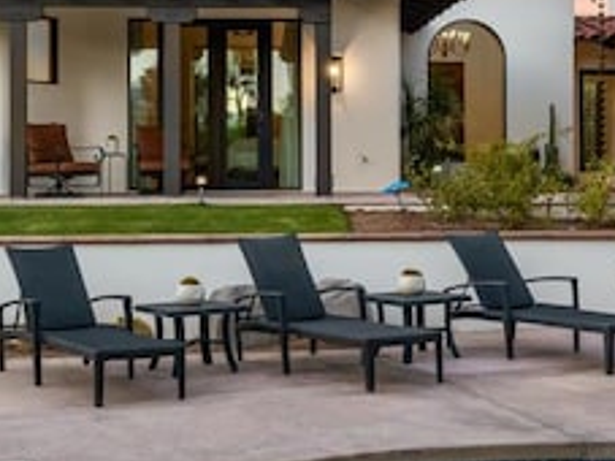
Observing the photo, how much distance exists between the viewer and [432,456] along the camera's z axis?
6490mm

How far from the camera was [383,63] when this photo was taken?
18.2 meters

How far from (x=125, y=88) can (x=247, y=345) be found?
897 cm

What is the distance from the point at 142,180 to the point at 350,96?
345 centimetres

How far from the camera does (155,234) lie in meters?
11.2

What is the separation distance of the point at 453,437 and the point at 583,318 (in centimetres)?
269

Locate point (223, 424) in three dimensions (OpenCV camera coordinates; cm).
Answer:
(-50, 114, 711)

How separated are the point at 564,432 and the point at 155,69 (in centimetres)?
1270

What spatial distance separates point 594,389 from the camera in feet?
27.2

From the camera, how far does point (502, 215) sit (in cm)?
1237

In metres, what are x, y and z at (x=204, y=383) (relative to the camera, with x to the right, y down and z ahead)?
(-0.74, 1.09, 8.62)

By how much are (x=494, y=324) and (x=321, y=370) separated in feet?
9.33

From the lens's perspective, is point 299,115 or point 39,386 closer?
point 39,386

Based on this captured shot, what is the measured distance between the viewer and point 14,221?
1252 centimetres

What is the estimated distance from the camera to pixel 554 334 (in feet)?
36.3

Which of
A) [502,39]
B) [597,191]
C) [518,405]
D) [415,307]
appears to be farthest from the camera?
[502,39]

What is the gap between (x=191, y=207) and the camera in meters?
13.9

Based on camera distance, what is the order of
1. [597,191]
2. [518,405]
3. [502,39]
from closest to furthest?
[518,405] < [597,191] < [502,39]

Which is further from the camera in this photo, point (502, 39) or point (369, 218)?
point (502, 39)

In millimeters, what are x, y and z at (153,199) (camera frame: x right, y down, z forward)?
(-2063, -419, 15902)

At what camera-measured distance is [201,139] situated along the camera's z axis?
727 inches

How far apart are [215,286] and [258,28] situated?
815 centimetres

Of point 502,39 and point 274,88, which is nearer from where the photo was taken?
point 274,88
